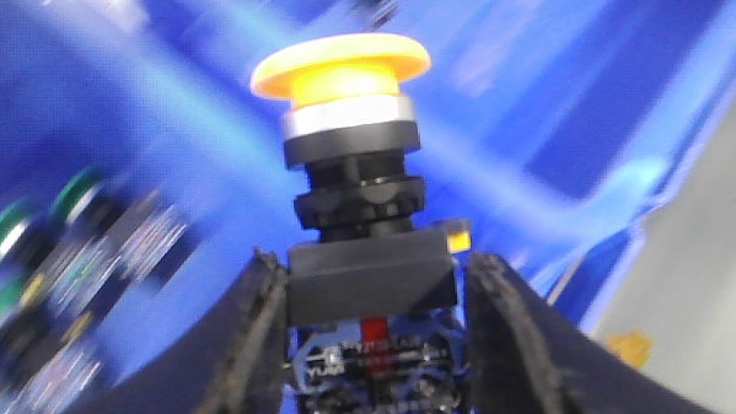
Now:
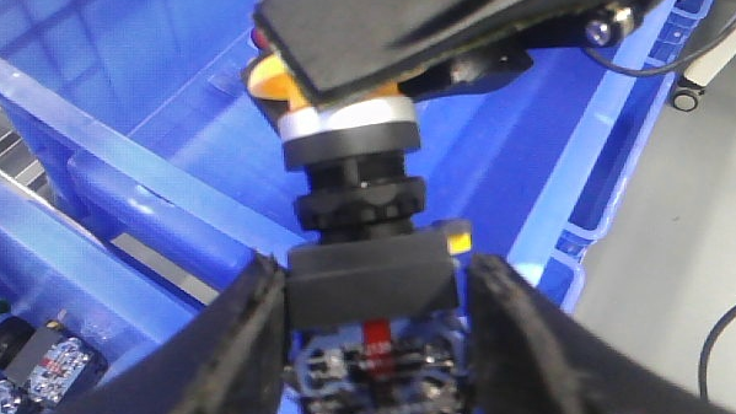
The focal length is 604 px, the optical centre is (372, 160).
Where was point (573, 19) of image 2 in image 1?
moved
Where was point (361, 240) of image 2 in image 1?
moved
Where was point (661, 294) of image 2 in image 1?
[714, 270]
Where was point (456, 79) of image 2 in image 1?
moved
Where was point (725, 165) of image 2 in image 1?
out of view
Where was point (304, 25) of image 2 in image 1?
moved
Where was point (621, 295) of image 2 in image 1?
[671, 267]
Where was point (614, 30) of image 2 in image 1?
moved
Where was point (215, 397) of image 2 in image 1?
on the gripper
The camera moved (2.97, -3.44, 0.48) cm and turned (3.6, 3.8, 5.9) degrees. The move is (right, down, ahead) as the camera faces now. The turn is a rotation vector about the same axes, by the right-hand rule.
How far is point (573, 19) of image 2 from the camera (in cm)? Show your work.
In image 1: it moved, so can't triangulate
Depth by eye ≈ 13.3 cm
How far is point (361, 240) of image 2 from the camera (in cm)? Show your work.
In image 1: it moved, so can't triangulate
Depth by eye ≈ 11.8 cm
